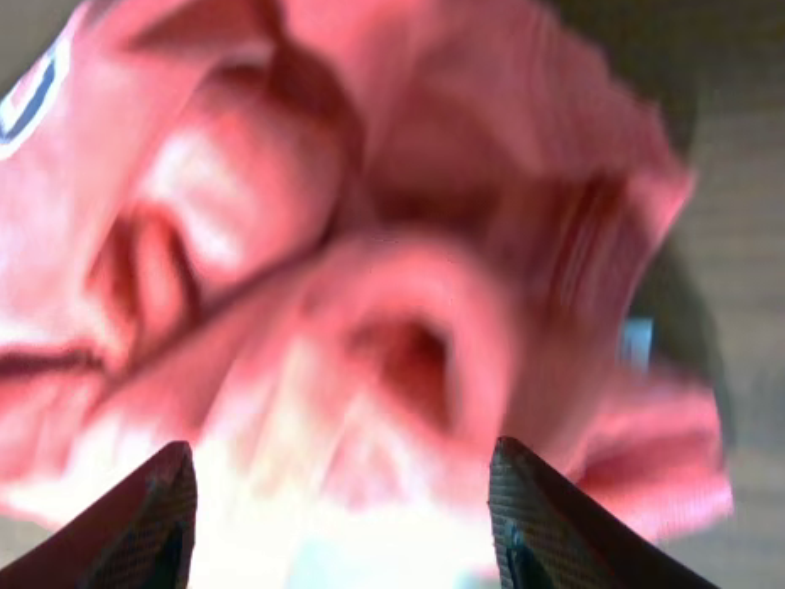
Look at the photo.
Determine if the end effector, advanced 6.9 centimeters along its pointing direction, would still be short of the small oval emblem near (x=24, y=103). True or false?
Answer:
True
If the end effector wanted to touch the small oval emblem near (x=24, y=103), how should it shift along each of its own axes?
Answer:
0.095 meters left; 0.052 meters up; 0.098 meters forward
